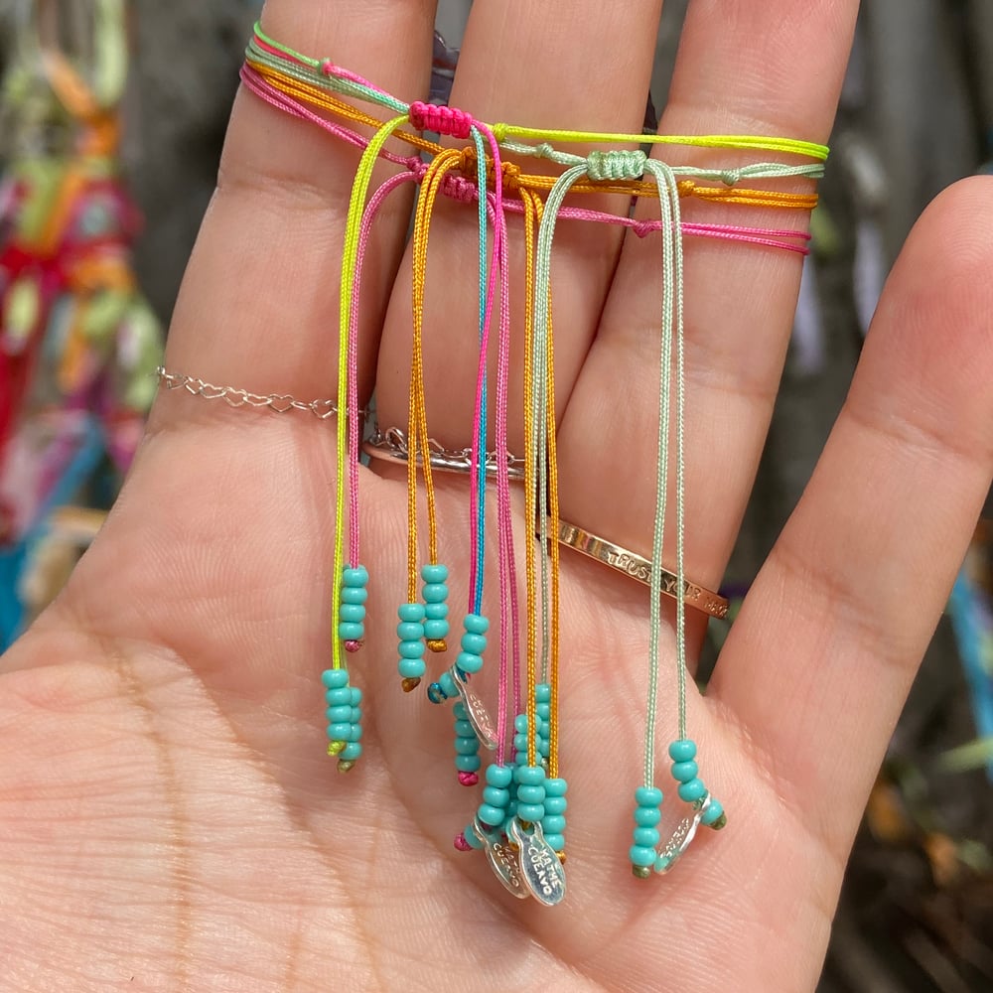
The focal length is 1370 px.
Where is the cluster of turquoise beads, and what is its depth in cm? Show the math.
Position in the image: (343, 718)
Edge pixels: (338, 669), (348, 770)
Apparent size = √((348 − 338)² + (770 − 669)²) = 101 px
True size ≈ 1.1 cm
Depth = focal length × true size ÷ apparent size = 1370 × 1.1 ÷ 101 = 14.9 cm
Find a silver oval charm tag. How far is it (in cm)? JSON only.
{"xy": [539, 865], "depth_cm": 13.9}
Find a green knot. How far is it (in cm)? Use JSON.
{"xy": [616, 165], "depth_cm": 15.5}
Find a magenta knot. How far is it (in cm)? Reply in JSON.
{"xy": [441, 119], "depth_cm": 15.6}
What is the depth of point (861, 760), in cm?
15.1
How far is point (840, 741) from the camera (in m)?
0.15
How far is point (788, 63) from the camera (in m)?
0.15
